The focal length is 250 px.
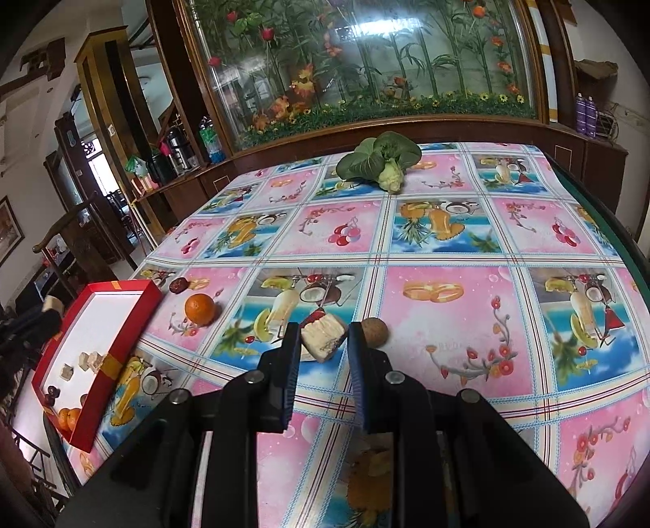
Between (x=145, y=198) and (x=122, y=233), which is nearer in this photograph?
(x=145, y=198)

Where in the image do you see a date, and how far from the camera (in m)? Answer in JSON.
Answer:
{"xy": [177, 284], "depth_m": 0.304}

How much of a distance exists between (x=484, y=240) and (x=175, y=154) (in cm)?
196.9

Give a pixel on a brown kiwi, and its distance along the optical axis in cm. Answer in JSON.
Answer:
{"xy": [374, 331], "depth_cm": 17.0}

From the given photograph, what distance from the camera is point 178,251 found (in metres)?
0.414

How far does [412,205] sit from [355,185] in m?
0.132

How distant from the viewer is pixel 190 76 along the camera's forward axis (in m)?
1.142

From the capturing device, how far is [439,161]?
0.394m

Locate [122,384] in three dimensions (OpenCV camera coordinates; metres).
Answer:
(-0.236, 0.137, 0.199)

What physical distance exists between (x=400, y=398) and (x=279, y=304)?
0.187 metres

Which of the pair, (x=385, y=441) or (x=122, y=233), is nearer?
(x=385, y=441)

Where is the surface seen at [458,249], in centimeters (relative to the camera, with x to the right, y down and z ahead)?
(14.1, -1.9, 23.2)

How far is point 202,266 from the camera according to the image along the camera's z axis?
34.6 cm

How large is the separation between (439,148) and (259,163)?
1.174 m

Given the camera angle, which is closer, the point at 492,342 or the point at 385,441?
the point at 385,441

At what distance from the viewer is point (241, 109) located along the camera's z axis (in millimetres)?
1225

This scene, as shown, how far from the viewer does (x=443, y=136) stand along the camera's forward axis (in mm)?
971

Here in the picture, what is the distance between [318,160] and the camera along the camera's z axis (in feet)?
1.754

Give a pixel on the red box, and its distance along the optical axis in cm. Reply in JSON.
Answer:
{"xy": [121, 345], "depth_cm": 22.2}

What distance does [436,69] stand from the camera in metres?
0.839

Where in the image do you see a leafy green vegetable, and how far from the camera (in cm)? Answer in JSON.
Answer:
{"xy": [377, 161], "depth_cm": 34.8}
